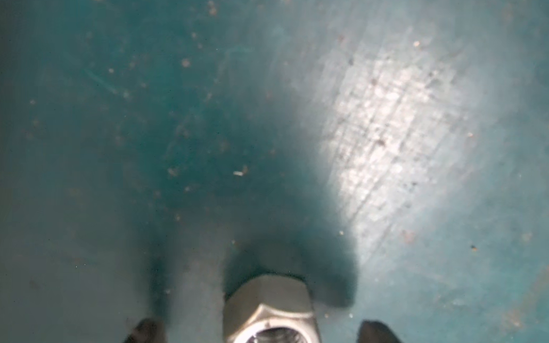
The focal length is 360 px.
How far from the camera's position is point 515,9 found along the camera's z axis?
2.89 inches

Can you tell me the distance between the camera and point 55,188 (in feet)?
0.259

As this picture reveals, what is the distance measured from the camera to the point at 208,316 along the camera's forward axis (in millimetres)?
101

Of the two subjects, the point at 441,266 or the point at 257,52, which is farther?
the point at 441,266

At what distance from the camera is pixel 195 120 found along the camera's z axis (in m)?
0.076

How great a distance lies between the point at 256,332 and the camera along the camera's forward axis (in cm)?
8.9

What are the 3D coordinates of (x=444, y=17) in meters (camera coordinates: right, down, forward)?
(0.035, -0.030, 0.072)

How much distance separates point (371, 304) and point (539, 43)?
74 millimetres

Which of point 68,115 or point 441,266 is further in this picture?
point 441,266

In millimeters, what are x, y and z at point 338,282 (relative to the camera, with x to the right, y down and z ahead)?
(17, 28, 102)

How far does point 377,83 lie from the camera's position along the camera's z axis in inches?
3.04

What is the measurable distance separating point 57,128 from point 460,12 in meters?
0.087

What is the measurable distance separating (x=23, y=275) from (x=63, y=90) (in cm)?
4.7

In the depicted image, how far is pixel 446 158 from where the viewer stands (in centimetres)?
8.8

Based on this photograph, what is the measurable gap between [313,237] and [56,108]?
0.065m

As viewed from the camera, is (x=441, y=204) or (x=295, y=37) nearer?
(x=295, y=37)

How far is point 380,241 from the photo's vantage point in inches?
3.80

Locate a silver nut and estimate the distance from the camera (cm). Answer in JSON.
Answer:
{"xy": [271, 339], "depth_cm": 9.8}
